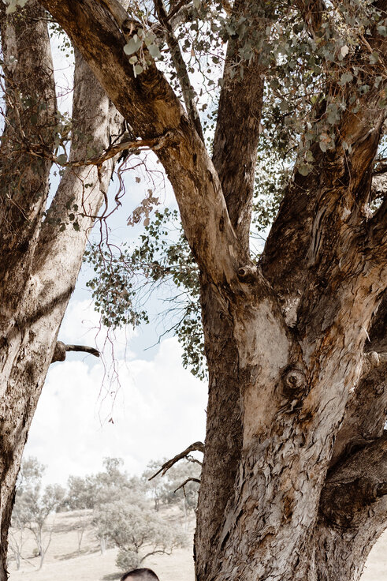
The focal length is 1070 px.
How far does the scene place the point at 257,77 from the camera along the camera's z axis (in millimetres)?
9894

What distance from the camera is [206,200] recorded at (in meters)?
8.19

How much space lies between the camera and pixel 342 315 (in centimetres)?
851

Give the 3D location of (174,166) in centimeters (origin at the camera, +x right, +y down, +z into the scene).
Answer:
(-14, -94, 805)

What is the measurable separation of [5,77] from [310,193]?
3.35 meters

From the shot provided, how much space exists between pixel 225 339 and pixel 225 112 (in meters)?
2.22

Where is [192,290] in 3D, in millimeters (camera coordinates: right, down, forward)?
(-7, 4, 14099)

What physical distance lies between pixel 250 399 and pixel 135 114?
2.49 meters

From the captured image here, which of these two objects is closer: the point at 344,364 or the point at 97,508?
the point at 344,364

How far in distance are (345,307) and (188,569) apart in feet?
175

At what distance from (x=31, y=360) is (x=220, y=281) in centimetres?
296

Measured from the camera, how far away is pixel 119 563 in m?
52.4

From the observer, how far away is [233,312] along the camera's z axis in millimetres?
8604

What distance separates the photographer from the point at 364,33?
8104mm

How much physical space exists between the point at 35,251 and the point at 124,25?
12.5 ft

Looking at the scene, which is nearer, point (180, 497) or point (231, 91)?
point (231, 91)

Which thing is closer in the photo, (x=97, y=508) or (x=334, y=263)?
(x=334, y=263)

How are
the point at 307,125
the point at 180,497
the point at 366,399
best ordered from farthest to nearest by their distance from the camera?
1. the point at 180,497
2. the point at 366,399
3. the point at 307,125

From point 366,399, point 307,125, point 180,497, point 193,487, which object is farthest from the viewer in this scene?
point 180,497

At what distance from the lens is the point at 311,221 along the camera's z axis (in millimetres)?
9569

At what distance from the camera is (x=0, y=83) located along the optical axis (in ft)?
34.3

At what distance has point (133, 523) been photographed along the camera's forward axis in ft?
202

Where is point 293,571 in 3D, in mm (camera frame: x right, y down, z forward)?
(792, 2211, 8401)
